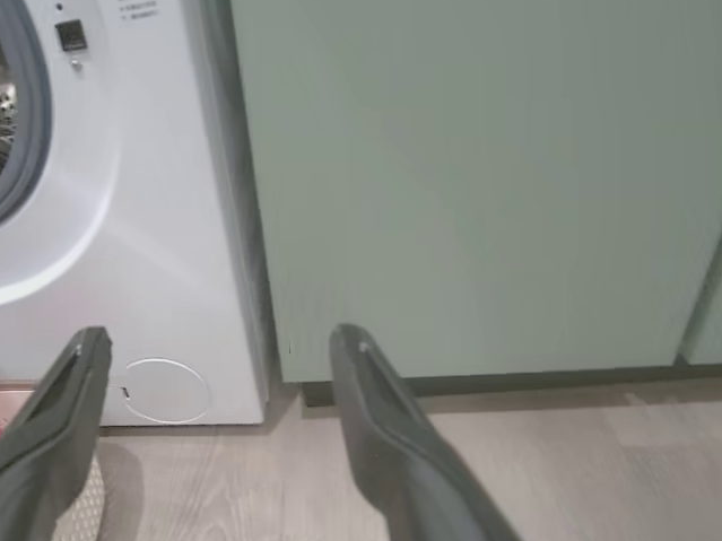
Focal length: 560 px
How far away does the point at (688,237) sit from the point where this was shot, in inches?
23.6in
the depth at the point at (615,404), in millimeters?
757mm
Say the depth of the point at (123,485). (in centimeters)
62.7cm
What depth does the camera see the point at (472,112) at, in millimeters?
504mm
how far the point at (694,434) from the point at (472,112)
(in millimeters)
478mm
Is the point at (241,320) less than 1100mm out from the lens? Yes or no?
yes
